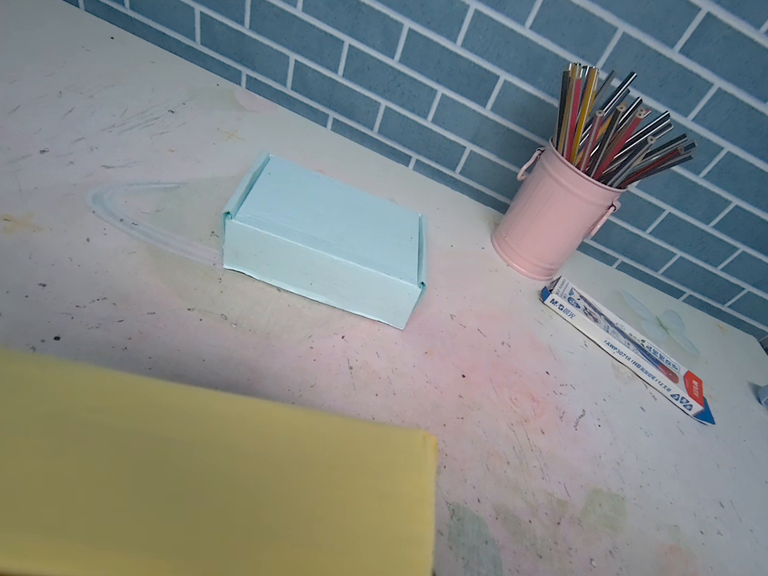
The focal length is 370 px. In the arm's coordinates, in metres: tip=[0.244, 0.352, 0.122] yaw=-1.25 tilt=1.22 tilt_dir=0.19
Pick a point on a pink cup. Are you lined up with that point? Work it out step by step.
Pink cup: at (561, 208)
Spot straight below the gripper: (383, 555)
Error right in the picture ~ 0.208 m
Error up in the picture ~ 0.328 m
Picture right, in the arm's axes = (cos(yaw), sin(yaw)) = (cos(-1.25), sin(-1.25)) = (0.315, -0.949)
Picture up, in the arm's axes = (-sin(yaw), cos(yaw)) = (0.949, 0.315)
Move = error right * picture right + error up * picture up = 0.208 * (0.315, -0.949) + 0.328 * (0.949, 0.315) = (0.377, -0.094) m
New position = tip + move = (0.244, 0.352) + (0.377, -0.094) = (0.621, 0.258) m
Distance to move = sqrt(0.377**2 + (-0.094)**2) = 0.389 m
Lined up (within 0.02 m)? 0.389 >= 0.02, so no
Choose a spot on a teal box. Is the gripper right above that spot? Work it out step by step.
Teal box: at (324, 240)
Spot straight below the gripper: (383, 555)
Error right in the picture ~ -0.022 m
Error up in the picture ~ 0.217 m
Picture right, in the arm's axes = (cos(yaw), sin(yaw)) = (cos(-1.25), sin(-1.25)) = (0.315, -0.949)
Picture up, in the arm's axes = (-sin(yaw), cos(yaw)) = (0.949, 0.315)
Move = error right * picture right + error up * picture up = -0.022 * (0.315, -0.949) + 0.217 * (0.949, 0.315) = (0.199, 0.089) m
New position = tip + move = (0.244, 0.352) + (0.199, 0.089) = (0.443, 0.441) m
Distance to move = sqrt(0.199**2 + 0.089**2) = 0.218 m
Lined up (within 0.02 m)? 0.218 >= 0.02, so no
